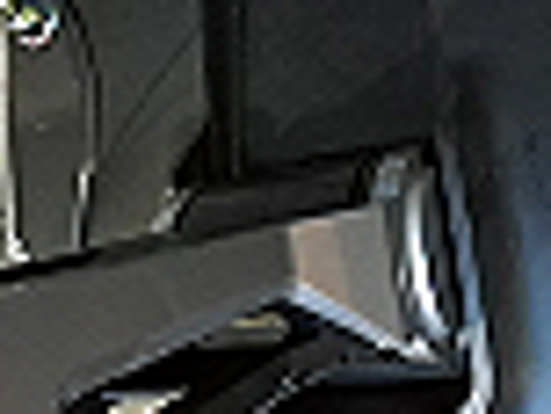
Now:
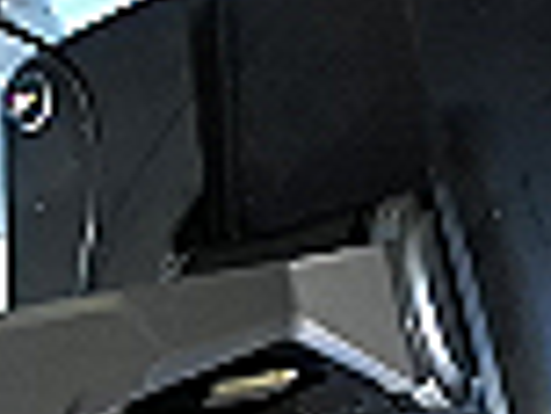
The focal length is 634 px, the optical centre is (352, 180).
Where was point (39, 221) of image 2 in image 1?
[40, 141]
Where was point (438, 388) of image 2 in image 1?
[424, 342]
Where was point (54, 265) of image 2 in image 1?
[56, 185]
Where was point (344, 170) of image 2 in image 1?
[350, 114]
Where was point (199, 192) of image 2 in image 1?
[200, 130]
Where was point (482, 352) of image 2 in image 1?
[472, 313]
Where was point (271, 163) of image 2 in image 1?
[277, 100]
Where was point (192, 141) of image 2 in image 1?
[197, 72]
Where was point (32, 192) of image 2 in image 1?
[32, 111]
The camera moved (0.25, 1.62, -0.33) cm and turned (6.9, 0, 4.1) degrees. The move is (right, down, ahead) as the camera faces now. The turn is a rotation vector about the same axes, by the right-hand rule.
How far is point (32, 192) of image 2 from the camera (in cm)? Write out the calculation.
Same point in image 1: (32, 111)
Lens distortion: small
With the camera's turn undone = (32, 111) rotated by (-6.9, 0, -4.1) degrees = (32, 210)
Shift in y = 210 - 192 = 18 px
Pixels from centre = 210 - 180 = 30 px
Depth = (focal length * move down - pixels from centre * move ahead) / shift = (634 * 1.62 - 30 * (-0.33)) / 18 = (1027.08 - (-9.9)) / 18 = 1036.98 / 18 = 57.6 cm
